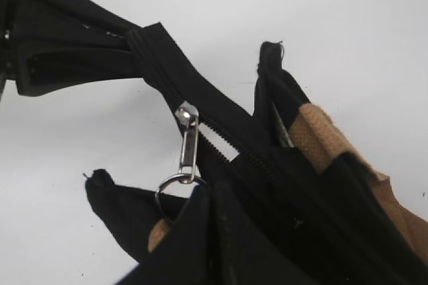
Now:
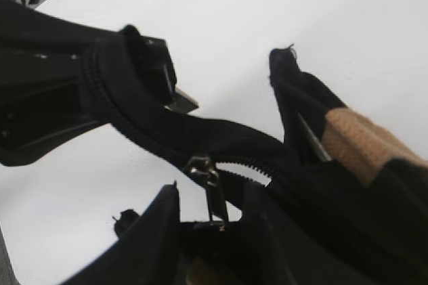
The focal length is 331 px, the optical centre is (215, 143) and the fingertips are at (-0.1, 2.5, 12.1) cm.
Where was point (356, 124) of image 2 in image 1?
[322, 119]
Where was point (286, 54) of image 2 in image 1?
[275, 48]
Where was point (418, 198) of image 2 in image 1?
[360, 185]
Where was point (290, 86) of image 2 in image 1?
[274, 77]
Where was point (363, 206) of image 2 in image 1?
[316, 187]
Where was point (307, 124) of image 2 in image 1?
[278, 114]
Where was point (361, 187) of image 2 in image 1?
[315, 173]
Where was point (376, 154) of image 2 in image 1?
[334, 145]
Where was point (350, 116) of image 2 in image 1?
[318, 112]
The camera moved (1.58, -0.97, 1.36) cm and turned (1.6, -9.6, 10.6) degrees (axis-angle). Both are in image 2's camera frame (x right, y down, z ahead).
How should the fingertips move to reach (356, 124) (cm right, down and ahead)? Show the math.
In image 1: (322, 119)
Lens distortion: small
With the camera's turn undone = (322, 119) rotated by (-1.6, 9.6, -10.6) degrees = (381, 101)
Parallax in x = 381 - 356 = 25 px
Pixels from centre = 381 - 215 = 166 px
Depth = (focal length * move right - pixels from centre * move ahead) / parallax = (331 * 1.58 - 166 * 1.36) / 25 = (522.98 - 225.76) / 25 = 297.22 / 25 = 11.9 cm
Right of the camera = (x - centre x) * depth / focal length = (356 - 215) * 11.9 / 331 = 5.1 cm
Down from the camera = (y - centre y) * depth / focal length = (124 - 143) * 11.9 / 331 = -0.7 cm
Offset = (right, down, depth) - fingertips = (5.1, -0.7, 11.9) - (-0.1, 2.5, 12.1) = (5.2, -3.2, -0.2) cm
Between the fingers? no
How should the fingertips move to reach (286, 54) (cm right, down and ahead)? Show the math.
In image 1: (275, 48)
Lens distortion: small
With the camera's turn undone = (275, 48) rotated by (-1.6, 9.6, -10.6) degrees = (315, 39)
Parallax in x = 315 - 286 = 29 px
Pixels from centre = 315 - 215 = 100 px
Depth = (focal length * move right - pixels from centre * move ahead) / parallax = (331 * 1.58 - 100 * 1.36) / 29 = (522.98 - 136) / 29 = 386.98 / 29 = 13.3 cm
Right of the camera = (x - centre x) * depth / focal length = (286 - 215) * 13.3 / 331 = 2.9 cm
Down from the camera = (y - centre y) * depth / focal length = (54 - 143) * 13.3 / 331 = -3.6 cm
Offset = (right, down, depth) - fingertips = (2.9, -3.6, 13.3) - (-0.1, 2.5, 12.1) = (3.0, -6.1, 1.2) cm
Between the fingers? no
